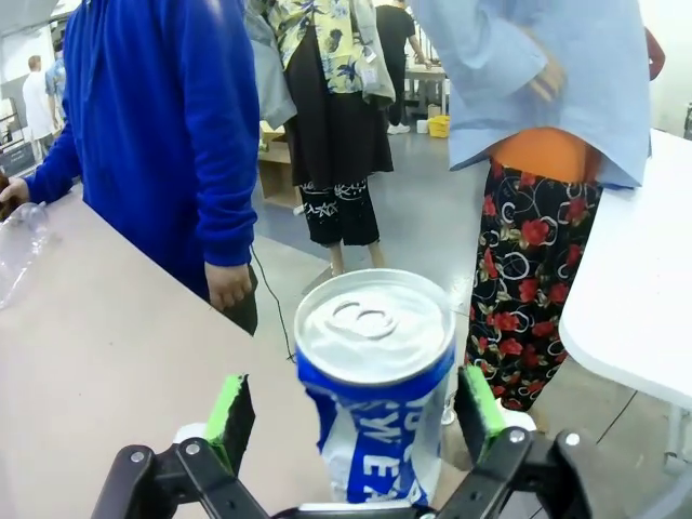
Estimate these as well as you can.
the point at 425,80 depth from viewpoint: 170in
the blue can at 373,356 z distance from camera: 4in
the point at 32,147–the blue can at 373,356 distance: 96in
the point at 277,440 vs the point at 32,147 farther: The point at 32,147
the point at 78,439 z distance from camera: 9in
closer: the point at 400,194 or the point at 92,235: The point at 92,235
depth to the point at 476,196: 103in
